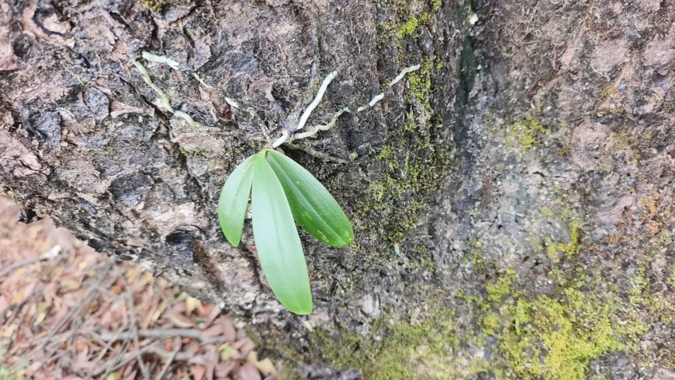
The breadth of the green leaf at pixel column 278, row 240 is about 20 mm.
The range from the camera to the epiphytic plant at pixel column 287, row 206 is 224 mm.
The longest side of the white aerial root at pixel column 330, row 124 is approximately 83 mm.
